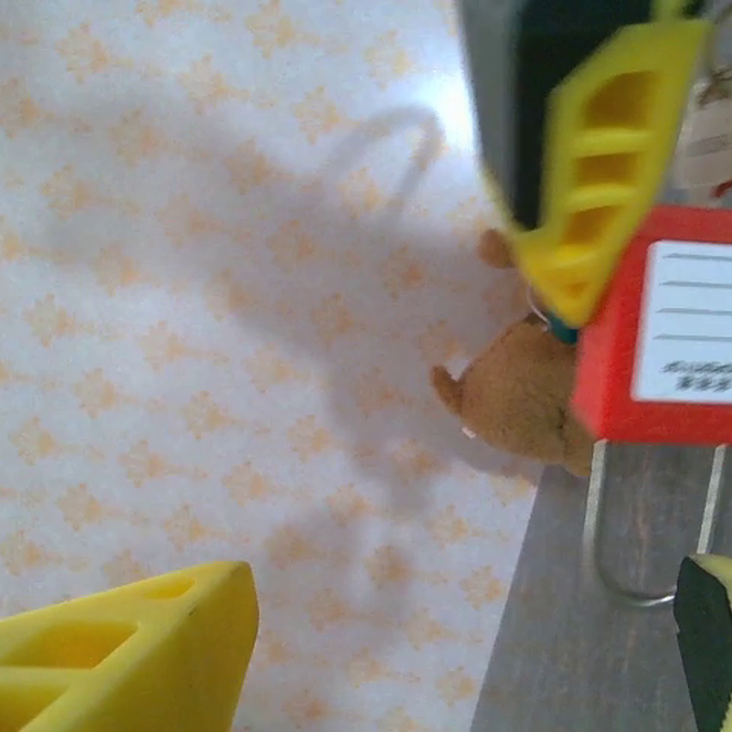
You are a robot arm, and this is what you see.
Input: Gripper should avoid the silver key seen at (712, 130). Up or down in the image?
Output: down
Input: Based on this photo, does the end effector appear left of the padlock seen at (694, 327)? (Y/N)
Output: Y.
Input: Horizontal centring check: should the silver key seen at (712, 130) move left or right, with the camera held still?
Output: left
